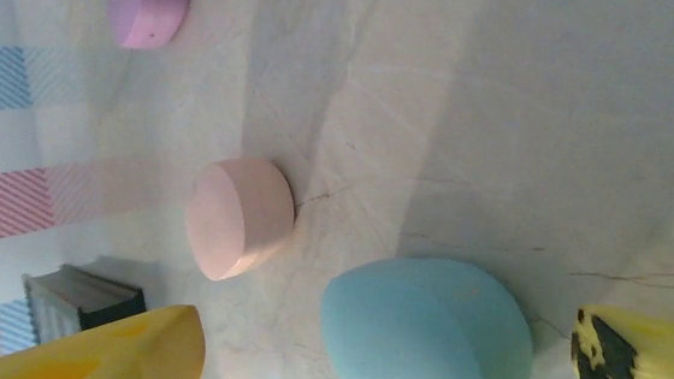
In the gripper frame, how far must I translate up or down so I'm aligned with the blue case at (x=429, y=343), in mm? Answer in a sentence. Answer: On the wrist cam picture, the blue case at (x=429, y=343) is away from where the fingers aim, vertically, by 9 millimeters down.
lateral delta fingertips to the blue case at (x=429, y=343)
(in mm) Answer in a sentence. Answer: Seen from the wrist camera, the blue case at (x=429, y=343) is offset from the fingertips by 9 millimeters to the right.
